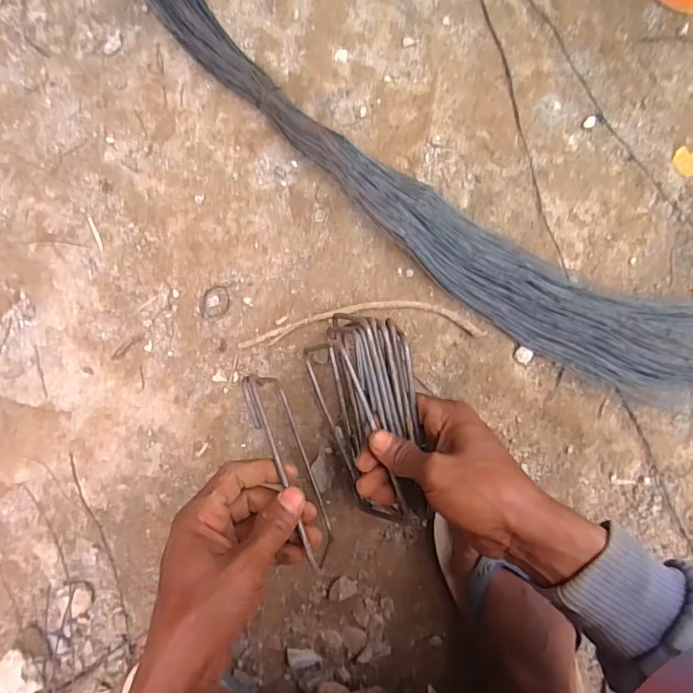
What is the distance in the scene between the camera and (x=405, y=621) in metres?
0.469

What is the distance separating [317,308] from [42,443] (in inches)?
10.51

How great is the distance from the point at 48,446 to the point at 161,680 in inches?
9.93

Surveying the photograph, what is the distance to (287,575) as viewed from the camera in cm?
46.8

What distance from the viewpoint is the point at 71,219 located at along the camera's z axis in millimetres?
451

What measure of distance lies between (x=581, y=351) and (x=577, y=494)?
138 millimetres

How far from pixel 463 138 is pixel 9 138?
41.1cm

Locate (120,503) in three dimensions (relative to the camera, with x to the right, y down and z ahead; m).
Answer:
(-0.204, 0.142, 0.448)

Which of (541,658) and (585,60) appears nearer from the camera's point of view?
(541,658)

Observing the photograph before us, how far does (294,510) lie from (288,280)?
0.715 feet

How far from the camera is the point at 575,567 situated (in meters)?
0.289

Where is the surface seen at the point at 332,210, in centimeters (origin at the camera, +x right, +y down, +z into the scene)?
(-1.3, -12.4, 45.4)

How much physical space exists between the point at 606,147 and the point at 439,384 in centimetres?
28.1

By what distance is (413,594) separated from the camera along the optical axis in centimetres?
46.9

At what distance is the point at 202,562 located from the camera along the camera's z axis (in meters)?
0.288

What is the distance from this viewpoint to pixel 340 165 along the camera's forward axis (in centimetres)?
42.4

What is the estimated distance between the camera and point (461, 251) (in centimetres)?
43.4

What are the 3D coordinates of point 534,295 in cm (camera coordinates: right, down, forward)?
(16.6, -4.5, 43.9)

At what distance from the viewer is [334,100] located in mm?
450

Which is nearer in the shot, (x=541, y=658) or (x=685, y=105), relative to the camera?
(x=541, y=658)
